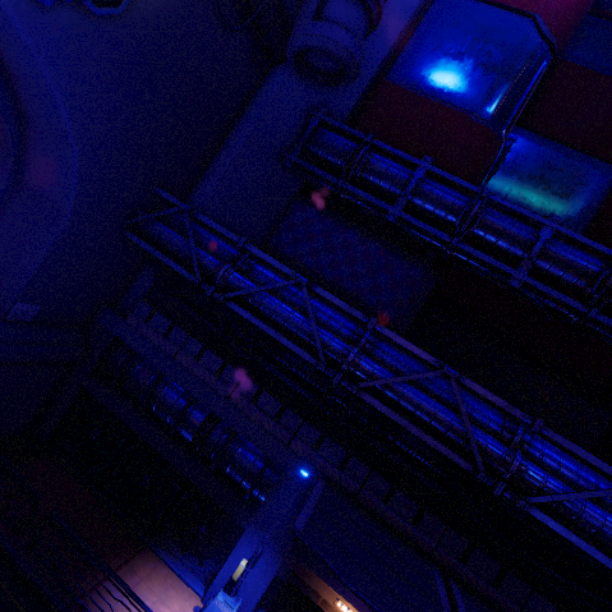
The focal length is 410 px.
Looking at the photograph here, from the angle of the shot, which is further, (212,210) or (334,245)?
(334,245)

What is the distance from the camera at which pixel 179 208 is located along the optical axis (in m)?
13.9

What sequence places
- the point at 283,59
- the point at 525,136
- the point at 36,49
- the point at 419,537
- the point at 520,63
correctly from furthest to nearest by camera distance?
the point at 525,136
the point at 520,63
the point at 283,59
the point at 419,537
the point at 36,49

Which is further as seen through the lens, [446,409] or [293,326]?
[293,326]

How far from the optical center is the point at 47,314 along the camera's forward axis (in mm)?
13586

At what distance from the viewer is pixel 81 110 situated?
34.1ft

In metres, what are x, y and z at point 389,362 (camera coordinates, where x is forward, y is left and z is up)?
(13.13, -2.56, -1.70)

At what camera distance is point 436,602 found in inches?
405

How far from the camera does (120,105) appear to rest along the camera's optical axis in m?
11.4

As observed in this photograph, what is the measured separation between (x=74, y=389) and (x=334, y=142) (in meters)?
14.4

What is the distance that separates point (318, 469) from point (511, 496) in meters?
5.45

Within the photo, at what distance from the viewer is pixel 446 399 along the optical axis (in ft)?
41.7

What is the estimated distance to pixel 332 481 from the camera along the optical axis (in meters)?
13.5

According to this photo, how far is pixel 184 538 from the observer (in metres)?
14.8

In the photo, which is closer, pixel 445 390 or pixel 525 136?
pixel 445 390

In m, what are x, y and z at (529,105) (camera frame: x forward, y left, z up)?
(23.26, -12.73, 11.56)

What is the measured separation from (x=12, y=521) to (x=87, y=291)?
24.0 ft

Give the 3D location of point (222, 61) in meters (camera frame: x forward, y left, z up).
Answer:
(13.89, 2.99, 8.77)

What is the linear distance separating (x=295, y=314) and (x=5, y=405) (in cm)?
1040

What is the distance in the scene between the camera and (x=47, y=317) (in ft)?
44.8

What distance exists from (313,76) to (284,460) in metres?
13.4

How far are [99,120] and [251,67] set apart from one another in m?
7.04

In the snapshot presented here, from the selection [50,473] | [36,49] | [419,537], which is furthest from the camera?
[50,473]
